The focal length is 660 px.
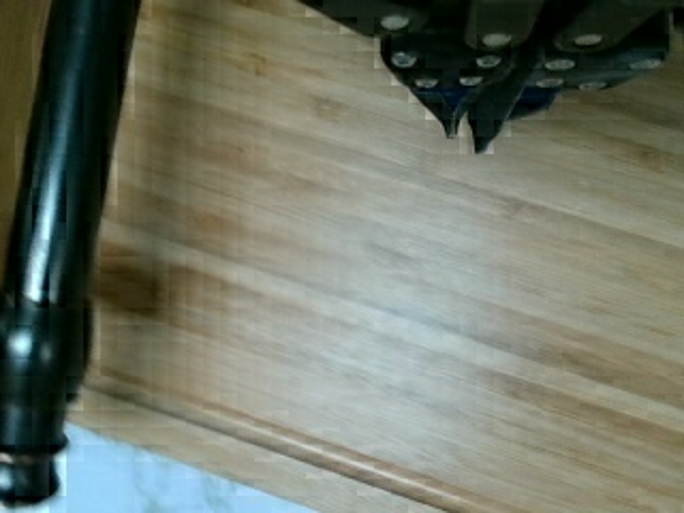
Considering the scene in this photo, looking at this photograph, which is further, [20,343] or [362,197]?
[362,197]

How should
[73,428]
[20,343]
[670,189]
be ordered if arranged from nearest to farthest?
[20,343] < [670,189] < [73,428]

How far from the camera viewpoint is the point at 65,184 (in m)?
0.173

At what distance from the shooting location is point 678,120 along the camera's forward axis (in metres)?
0.218

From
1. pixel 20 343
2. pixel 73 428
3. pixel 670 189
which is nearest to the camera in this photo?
pixel 20 343

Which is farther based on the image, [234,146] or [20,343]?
[234,146]

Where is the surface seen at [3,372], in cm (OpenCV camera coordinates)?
(-8.9, 3.1, 17.4)

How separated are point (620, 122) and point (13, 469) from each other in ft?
0.694

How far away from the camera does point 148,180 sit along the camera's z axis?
9.67 inches

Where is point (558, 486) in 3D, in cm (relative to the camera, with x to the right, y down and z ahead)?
(7.5, 7.9, 23.0)

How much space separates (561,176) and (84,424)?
7.78 inches

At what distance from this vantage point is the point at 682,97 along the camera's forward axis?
8.57 inches

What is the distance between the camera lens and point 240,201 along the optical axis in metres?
0.241

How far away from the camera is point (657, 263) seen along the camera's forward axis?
0.222 m

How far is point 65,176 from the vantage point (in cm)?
17.3

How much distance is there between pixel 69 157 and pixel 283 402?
117 millimetres

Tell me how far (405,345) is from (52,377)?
4.55 inches

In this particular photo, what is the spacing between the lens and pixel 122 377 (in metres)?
0.250

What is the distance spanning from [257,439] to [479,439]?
81 millimetres

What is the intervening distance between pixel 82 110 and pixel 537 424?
6.94 inches

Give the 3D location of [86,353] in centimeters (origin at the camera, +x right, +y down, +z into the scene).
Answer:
(-7.1, 2.7, 18.3)

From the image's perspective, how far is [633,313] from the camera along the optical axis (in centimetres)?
22.4
